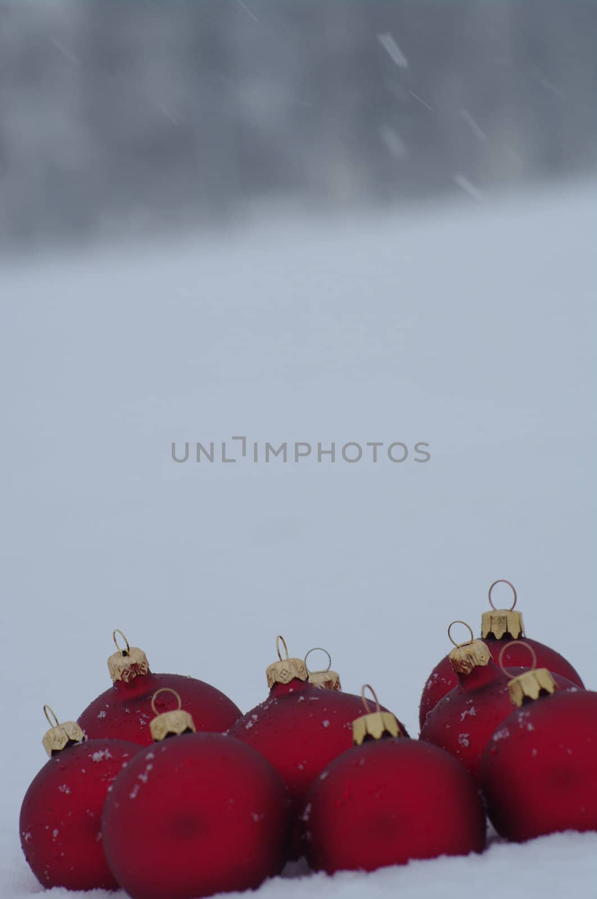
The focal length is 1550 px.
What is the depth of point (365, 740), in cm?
51.1
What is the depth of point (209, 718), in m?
0.596
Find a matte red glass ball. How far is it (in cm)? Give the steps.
Position in the image: (391, 807)
Edge pixels: (303, 820), (477, 797)
Size in pixels = √((477 − 303)² + (820 − 797)²) = 176 px
Actual size ≈ 5.6 cm
Depth = focal length × actual size / size in pixels = 1550 × 5.6 / 176 = 49.3 cm
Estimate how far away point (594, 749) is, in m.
0.496
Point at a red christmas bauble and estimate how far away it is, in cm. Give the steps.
Position in the image: (299, 729)
Edge pixels: (295, 857), (300, 659)
Size in pixels = √((300 − 295)² + (857 − 659)²) = 198 px
Actual size ≈ 6.9 cm
Depth = focal length × actual size / size in pixels = 1550 × 6.9 / 198 = 54.0 cm
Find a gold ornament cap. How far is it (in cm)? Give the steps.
Position in the image: (528, 679)
Edge pixels: (510, 641), (538, 699)
Size in pixels = √((538 − 510)² + (699 − 641)²) = 64 px
Actual size ≈ 2.1 cm
Depth = focal length × actual size / size in pixels = 1550 × 2.1 / 64 = 50.9 cm
